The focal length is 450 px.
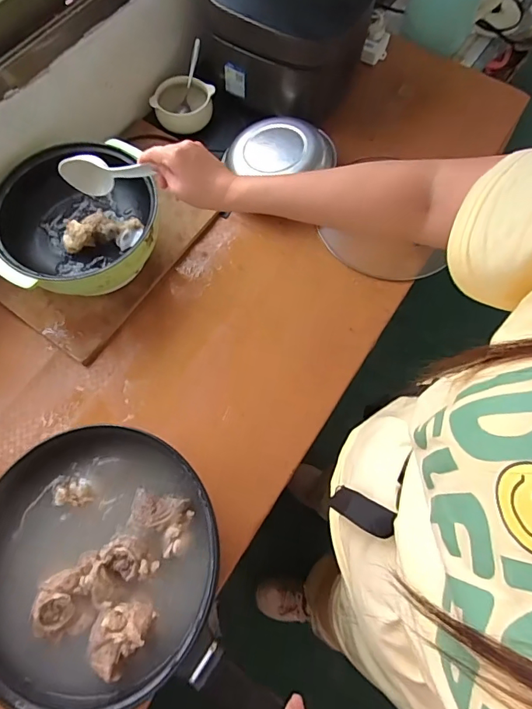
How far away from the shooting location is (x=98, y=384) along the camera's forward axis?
2.182ft

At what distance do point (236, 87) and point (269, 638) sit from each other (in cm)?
142.2

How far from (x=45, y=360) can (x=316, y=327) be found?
0.43m

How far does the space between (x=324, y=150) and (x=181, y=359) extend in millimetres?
435

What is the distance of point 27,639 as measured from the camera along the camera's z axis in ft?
1.64

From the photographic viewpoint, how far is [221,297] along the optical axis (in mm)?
721

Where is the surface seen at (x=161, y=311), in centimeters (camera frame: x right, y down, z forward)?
(-17.1, -7.3, 70.5)

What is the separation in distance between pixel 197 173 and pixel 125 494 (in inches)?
15.41

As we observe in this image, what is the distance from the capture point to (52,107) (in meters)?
0.64

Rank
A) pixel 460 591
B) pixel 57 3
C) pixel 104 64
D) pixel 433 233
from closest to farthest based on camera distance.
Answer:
pixel 460 591 < pixel 433 233 < pixel 57 3 < pixel 104 64

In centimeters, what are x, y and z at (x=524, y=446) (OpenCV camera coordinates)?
(11.7, 4.0, 22.0)

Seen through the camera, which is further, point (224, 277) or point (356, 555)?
point (224, 277)

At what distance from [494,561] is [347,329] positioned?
51.3cm

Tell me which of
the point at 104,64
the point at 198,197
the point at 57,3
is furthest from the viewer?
the point at 104,64

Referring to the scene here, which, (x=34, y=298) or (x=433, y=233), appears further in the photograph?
(x=34, y=298)

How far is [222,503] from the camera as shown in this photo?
63.7 cm

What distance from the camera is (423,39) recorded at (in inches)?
39.05

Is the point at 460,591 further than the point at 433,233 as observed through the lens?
No

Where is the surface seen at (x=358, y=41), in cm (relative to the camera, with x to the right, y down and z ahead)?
(15.1, -52.4, 70.4)

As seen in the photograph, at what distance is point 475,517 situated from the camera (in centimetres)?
24.0

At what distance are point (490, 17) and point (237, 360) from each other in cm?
98.7

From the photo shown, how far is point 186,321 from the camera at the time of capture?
2.314ft

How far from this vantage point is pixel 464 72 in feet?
3.11
